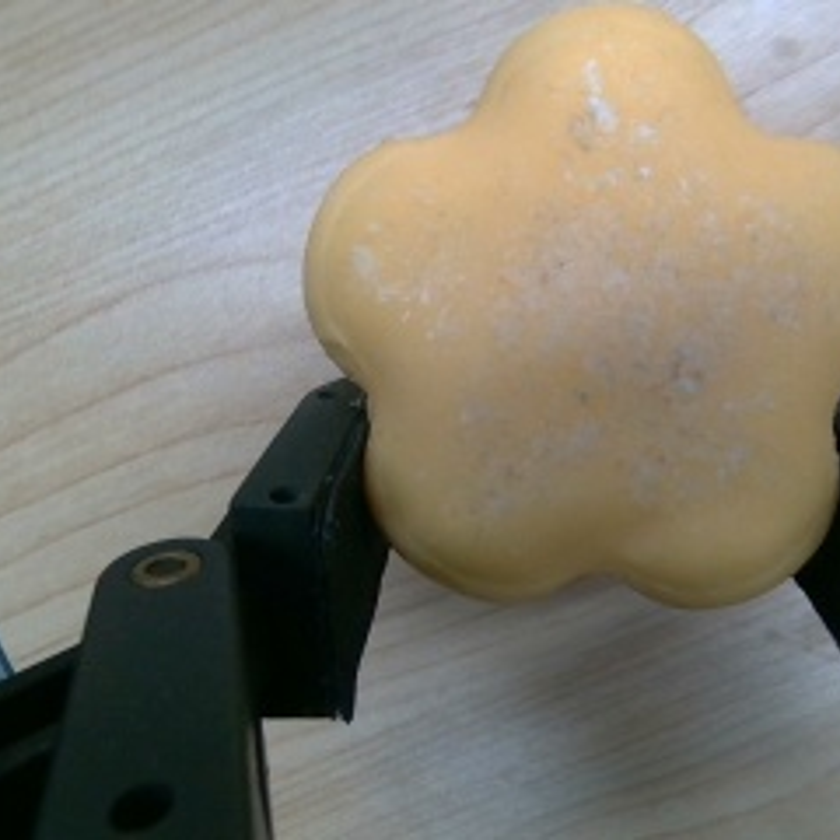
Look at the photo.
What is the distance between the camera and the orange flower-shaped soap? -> Around 7.2 cm.
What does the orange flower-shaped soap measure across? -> Around 6.0 cm, I'd say.
